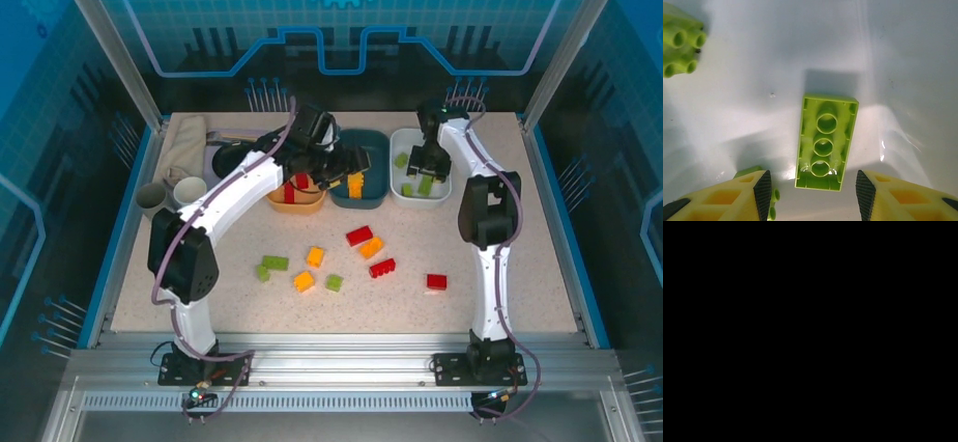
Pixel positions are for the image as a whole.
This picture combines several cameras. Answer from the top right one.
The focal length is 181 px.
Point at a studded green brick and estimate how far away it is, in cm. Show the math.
Pixel: (681, 51)
Edges: (684, 12), (684, 73)
Apparent size = 73 - 12 = 61 px
Actual size ~ 3.1 cm
Distance = focal length * actual size / apparent size = 181 * 3.1 / 61 = 9.2 cm
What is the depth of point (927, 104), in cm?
11.7
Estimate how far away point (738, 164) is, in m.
0.13
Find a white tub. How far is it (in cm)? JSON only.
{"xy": [902, 69], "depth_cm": 10.7}
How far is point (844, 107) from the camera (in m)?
0.11
